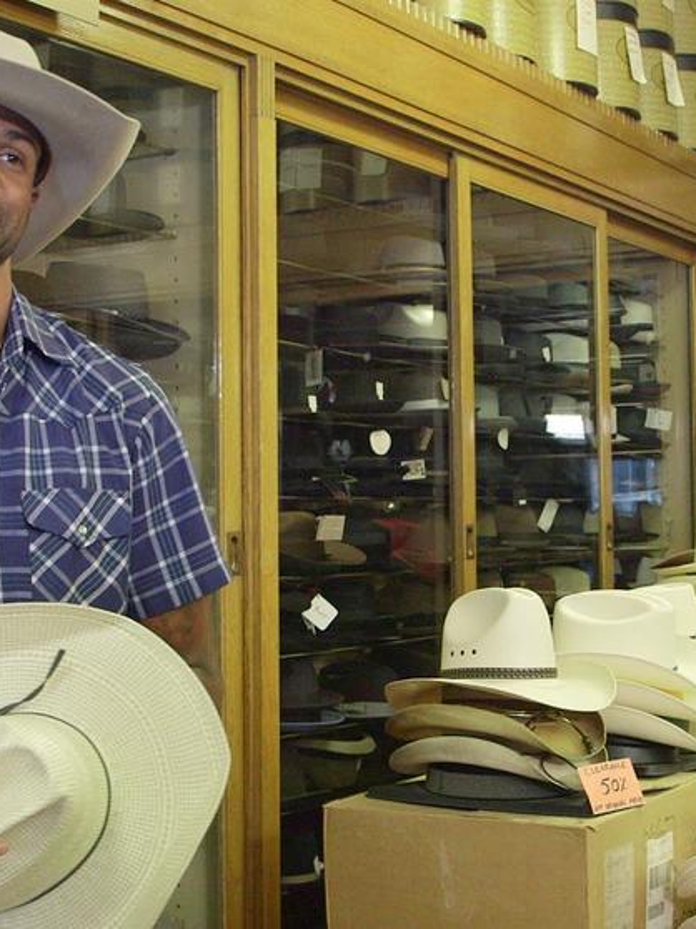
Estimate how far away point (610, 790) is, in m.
2.46
